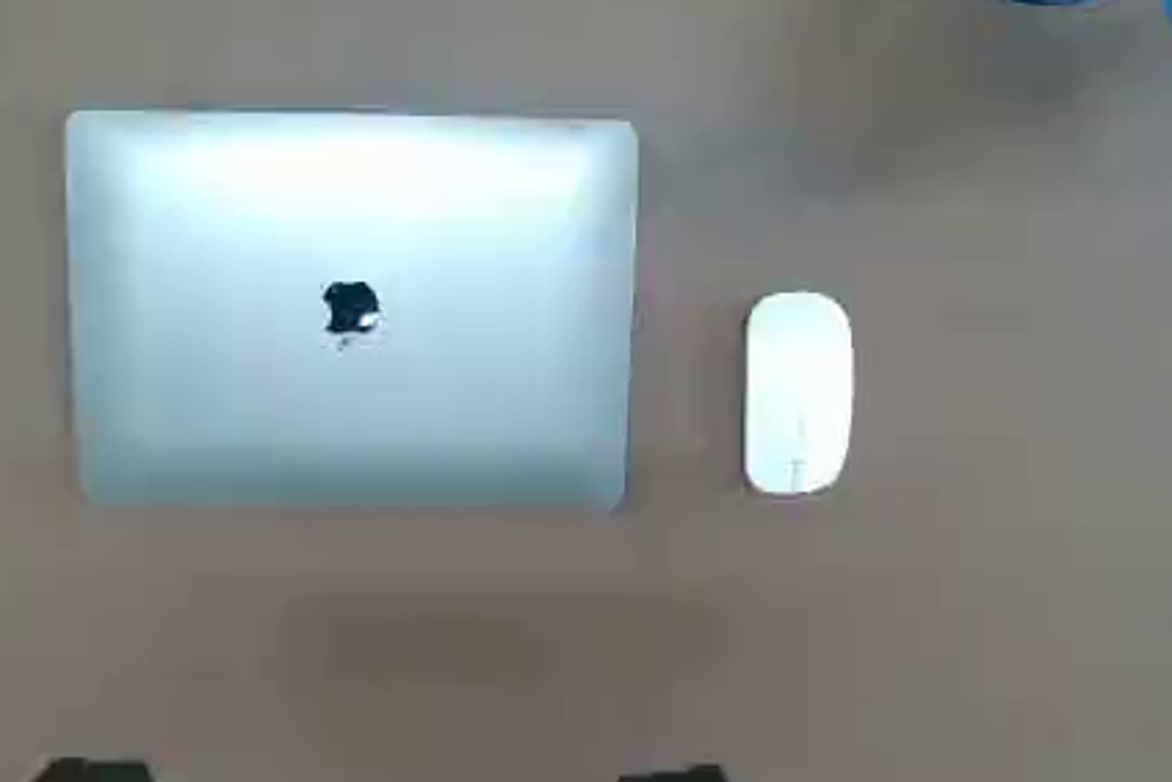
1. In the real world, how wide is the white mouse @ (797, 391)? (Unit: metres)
about 0.062 m
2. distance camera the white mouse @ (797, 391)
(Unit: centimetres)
about 58.9 cm
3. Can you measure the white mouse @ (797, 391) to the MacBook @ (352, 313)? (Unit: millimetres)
about 248 mm
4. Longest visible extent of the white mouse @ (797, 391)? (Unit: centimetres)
about 11.4 cm
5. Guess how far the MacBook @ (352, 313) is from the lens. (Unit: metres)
about 0.582 m
